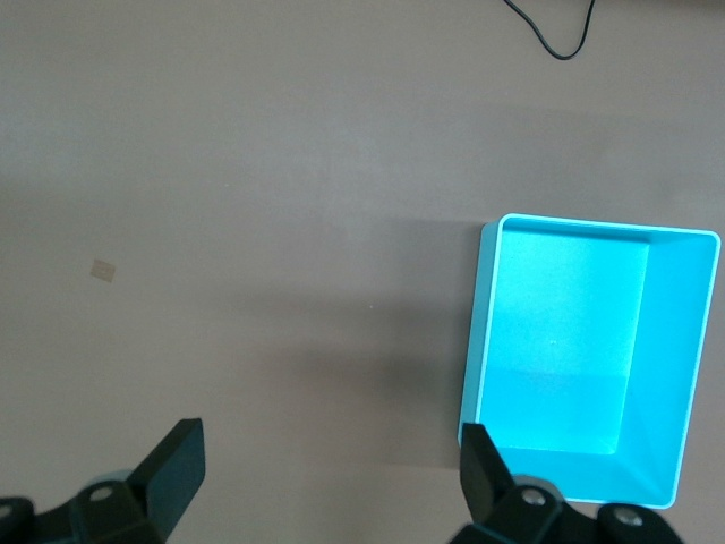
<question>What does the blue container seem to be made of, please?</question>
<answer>It seems to be plastic.</answer>
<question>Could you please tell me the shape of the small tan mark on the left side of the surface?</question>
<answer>The small tan mark is roughly square.</answer>
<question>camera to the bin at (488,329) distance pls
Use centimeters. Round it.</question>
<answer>49 cm.</answer>
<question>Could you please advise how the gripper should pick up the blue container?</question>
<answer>Gently pinch one side wall.</answer>
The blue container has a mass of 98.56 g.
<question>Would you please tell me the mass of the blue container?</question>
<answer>The blue container has a mass of 98.56 g.</answer>
